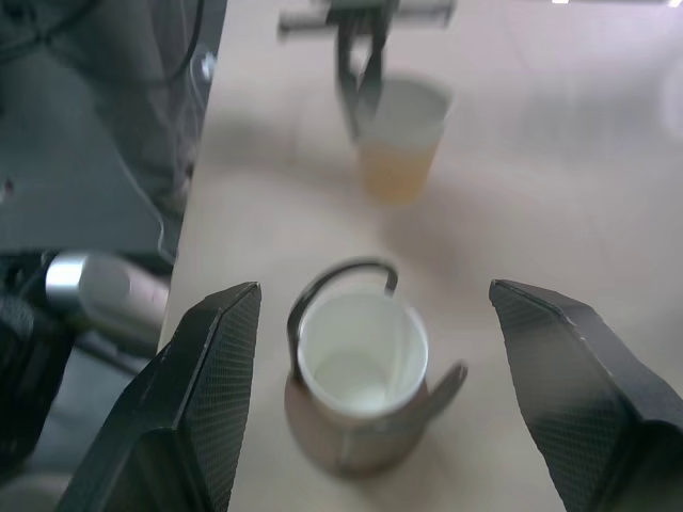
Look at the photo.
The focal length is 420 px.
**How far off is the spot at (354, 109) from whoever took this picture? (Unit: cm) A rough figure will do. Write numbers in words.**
Twenty-nine centimetres.

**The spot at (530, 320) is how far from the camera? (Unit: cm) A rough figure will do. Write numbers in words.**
Eight centimetres.

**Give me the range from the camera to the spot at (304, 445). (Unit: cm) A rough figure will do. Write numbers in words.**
Twenty-eight centimetres.

